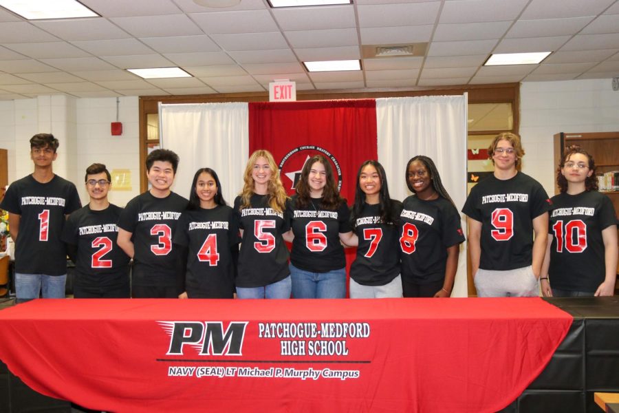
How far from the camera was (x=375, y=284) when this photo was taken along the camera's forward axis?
295 centimetres

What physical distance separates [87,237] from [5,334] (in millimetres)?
1095

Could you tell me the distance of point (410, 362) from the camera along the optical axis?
1.94 metres

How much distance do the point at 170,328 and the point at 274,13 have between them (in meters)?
3.30

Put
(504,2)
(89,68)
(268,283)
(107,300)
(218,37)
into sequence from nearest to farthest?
1. (107,300)
2. (268,283)
3. (504,2)
4. (218,37)
5. (89,68)

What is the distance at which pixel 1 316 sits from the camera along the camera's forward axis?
213 centimetres

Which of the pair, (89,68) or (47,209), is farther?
(89,68)

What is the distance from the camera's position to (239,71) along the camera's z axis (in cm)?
634

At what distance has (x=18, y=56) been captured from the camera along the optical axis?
219 inches

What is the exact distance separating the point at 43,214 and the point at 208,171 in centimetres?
124

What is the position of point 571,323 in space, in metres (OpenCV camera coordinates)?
(1.07, 0.48, 1.94)

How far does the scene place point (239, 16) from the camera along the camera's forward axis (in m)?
4.43

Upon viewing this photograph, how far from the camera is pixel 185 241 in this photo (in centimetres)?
297

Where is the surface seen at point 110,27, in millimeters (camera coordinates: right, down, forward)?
(-1971, -1767, 4695)

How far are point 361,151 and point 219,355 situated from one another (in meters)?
2.96

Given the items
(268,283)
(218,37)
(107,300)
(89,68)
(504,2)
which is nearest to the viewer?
(107,300)

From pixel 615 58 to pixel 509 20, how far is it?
2.28 meters

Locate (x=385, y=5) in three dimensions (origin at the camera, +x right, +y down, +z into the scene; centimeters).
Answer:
(68, -179, 423)

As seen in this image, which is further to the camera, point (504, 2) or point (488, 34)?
point (488, 34)

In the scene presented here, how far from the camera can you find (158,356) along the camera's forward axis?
2021 mm

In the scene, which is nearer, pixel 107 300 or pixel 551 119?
pixel 107 300

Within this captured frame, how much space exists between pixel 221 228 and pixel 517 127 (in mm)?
5726

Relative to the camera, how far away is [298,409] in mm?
1963
